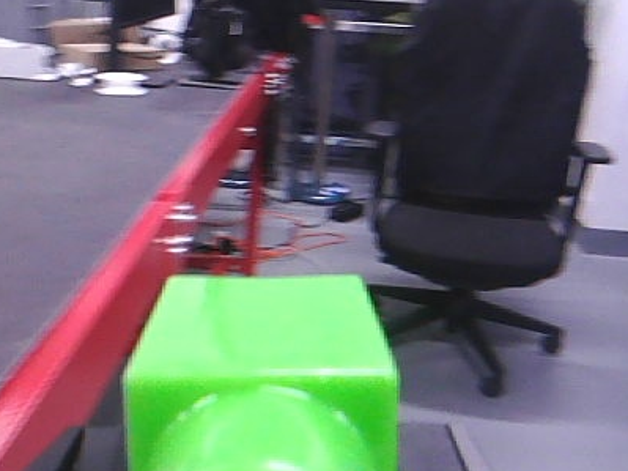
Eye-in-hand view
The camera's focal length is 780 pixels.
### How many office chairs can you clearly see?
Just one.

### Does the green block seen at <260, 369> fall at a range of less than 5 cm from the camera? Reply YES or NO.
NO

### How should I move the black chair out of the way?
Roll it away on its casters.

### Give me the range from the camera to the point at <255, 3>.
The depth of the point at <255, 3> is 252.7 cm.

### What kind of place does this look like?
It looks like an indoor office or lab workspace with a grey floor.

